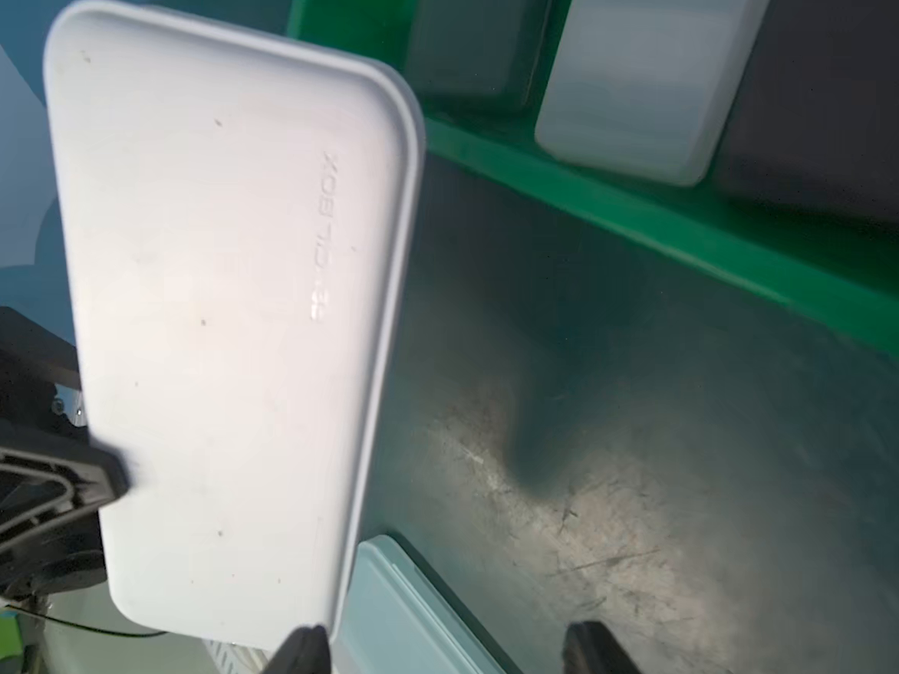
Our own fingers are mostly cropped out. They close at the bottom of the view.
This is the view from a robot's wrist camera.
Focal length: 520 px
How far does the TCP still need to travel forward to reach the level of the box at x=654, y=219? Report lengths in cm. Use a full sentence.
The gripper's remaining advance to be level with the box at x=654, y=219 is 9.9 centimetres.
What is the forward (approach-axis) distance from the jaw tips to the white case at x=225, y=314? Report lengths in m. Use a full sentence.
To be level with the white case at x=225, y=314, the gripper must still advance 0.067 metres.
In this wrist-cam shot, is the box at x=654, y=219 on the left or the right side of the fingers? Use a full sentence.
To reach the box at x=654, y=219, the hand has to go right.
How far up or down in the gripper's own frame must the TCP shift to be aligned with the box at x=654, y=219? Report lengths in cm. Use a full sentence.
The gripper's vertical error to the box at x=654, y=219, expressed in its own frame, is 5.6 centimetres up.
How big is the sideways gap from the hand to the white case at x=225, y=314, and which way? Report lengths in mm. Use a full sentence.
Lining my fingers up with the white case at x=225, y=314 takes a sideways move of 57 millimetres left.
